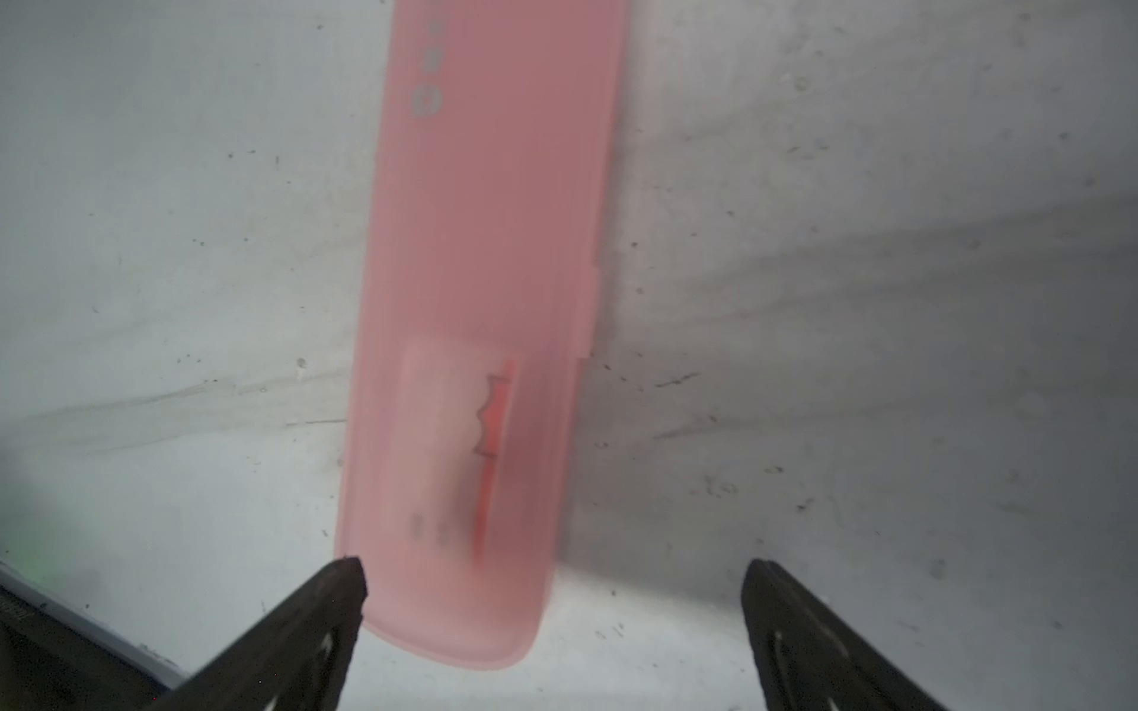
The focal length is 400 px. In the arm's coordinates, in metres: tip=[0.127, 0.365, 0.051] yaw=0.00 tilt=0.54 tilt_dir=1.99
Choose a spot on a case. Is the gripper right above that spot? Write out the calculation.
Case: at (486, 309)
Spot straight below the gripper: (584, 526)
Gap right in the image ≈ -0.030 m
Gap up in the image ≈ 0.065 m
Image right, in the arm's axes = (cos(yaw), sin(yaw)) = (cos(0.00), sin(0.00)) = (1.000, 0.000)
Image up, in the arm's axes = (-sin(yaw), cos(yaw)) = (0.000, 1.000)
Move = gap right × image right + gap up × image up = -0.030 × (1.000, 0.000) + 0.065 × (0.000, 1.000) = (-0.030, 0.065) m
Target = tip + move = (0.127, 0.365) + (-0.030, 0.065) = (0.097, 0.430) m
Length of the move = √((-0.030)² + 0.065²) = 0.072 m
Lined up (within 0.02 m)? 0.072 ≥ 0.02, so no
